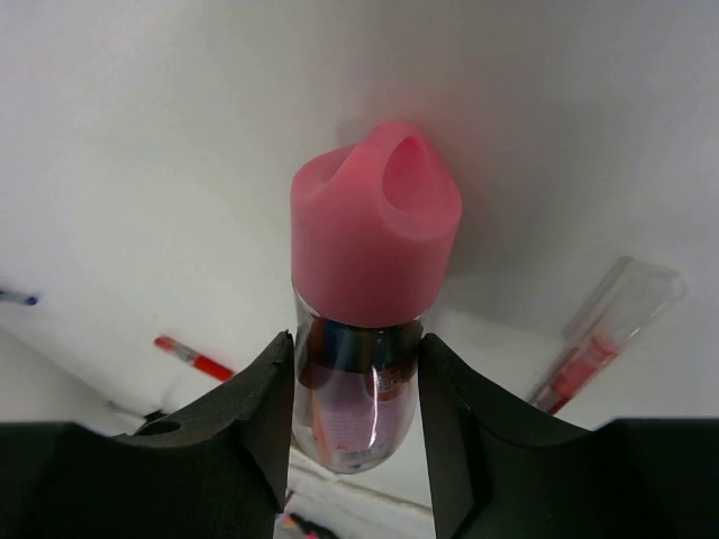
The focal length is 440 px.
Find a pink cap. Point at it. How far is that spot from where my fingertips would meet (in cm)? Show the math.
Where the fingertips would meet: at (359, 339), depth ≈ 14.9 cm
Pink cap: at (375, 202), depth ≈ 9.5 cm
Forward = object depth - fingertip depth = 9.5 - 14.9 = -5.4 cm
Right of the fingertips ≈ 0.5 cm
Down from the fingertips ≈ -3.7 cm
Distance = sqrt(forward^2 + right^2 + down^2) = sqrt((-5.4)^2 + 0.5^2 + (-3.7)^2) = 6.6 cm
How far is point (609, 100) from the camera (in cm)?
9.0
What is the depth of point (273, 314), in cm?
23.2
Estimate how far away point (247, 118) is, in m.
0.135
